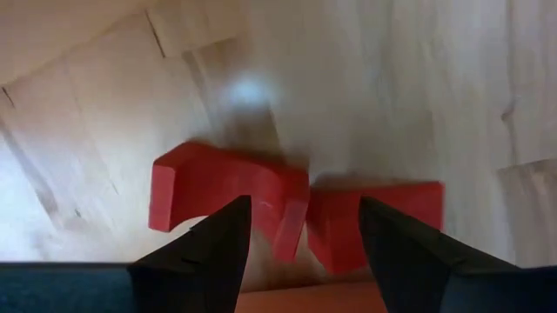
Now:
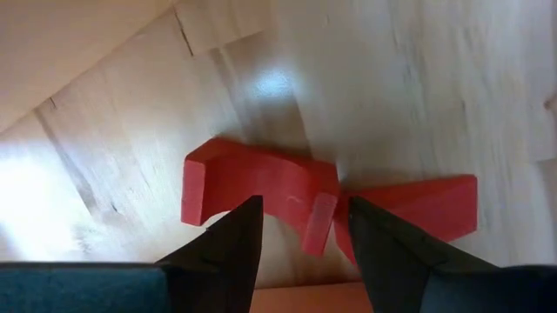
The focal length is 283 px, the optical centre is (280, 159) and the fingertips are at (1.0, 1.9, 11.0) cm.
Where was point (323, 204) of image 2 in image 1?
[294, 209]
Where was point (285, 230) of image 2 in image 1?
[257, 235]
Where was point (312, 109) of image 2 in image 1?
[284, 114]
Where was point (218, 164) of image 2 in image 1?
[189, 169]
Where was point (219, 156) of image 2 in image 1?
[190, 160]
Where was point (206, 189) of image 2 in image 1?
[176, 195]
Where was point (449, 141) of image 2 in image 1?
[417, 148]
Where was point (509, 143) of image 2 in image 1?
[471, 152]
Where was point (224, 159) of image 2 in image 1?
[196, 164]
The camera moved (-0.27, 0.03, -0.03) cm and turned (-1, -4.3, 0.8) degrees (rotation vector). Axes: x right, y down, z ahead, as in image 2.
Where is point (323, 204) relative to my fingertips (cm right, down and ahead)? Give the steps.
Match in image 1: (294, 209)
Lens distortion: small
Corrected for the turn = (294, 209) rotated by (1, 4.3, -0.8) degrees = (316, 204)
Shift in x = 316 − 323 = -7 px, too small to triangulate
Depth by eye ≈ 10.2 cm
Right of the camera = (x − centre x) × depth / focal length = (323 − 280) × 10.2 / 283 = 1.5 cm
Down from the camera = (y − centre y) × depth / focal length = (204 − 159) × 10.2 / 283 = 1.6 cm
Offset = (right, down, depth) − fingertips = (1.5, 1.6, 10.2) − (1.0, 1.9, 11.0) = (0.5, -0.3, -0.8) cm
Is that point where the fingertips would close? yes
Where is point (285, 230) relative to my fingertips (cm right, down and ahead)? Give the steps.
Match in image 1: (257, 235)
Lens distortion: small
Corrected for the turn = (257, 235) rotated by (1, 4.3, -0.8) degrees = (279, 230)
Shift in x = 279 − 285 = -6 px, too small to triangulate
Depth by eye ≈ 13.7 cm
Right of the camera = (x − centre x) × depth / focal length = (285 − 280) × 13.7 / 283 = 0.2 cm
Down from the camera = (y − centre y) × depth / focal length = (230 − 159) × 13.7 / 283 = 3.4 cm
Offset = (right, down, depth) − fingertips = (0.2, 3.4, 13.7) − (1.0, 1.9, 11.0) = (-0.8, 1.5, 2.7) cm
Is that point where the fingertips would close? no
